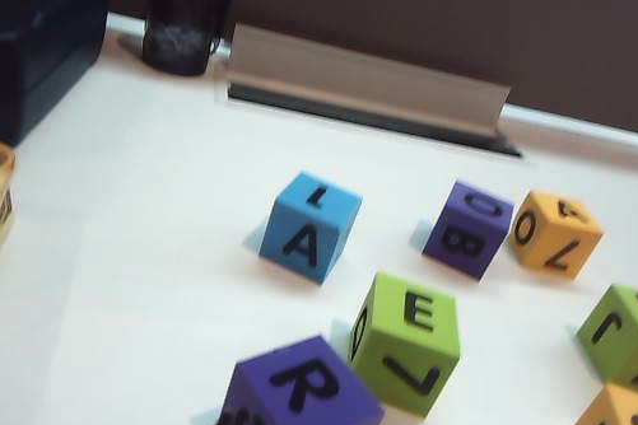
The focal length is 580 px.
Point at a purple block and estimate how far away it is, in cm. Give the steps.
Position in the image: (470, 229)
Endpoints: (452, 267), (488, 193)
Size in pixels = √((488 - 452)² + (267 - 193)²) = 82 px
True size ≈ 6.7 cm
Depth = focal length · true size / size in pixels = 580 · 6.7 / 82 = 47.4 cm
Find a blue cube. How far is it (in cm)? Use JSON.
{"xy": [312, 216], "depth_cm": 38.5}
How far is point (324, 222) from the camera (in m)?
0.38
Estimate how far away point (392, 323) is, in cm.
31.3
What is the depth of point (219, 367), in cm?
32.4
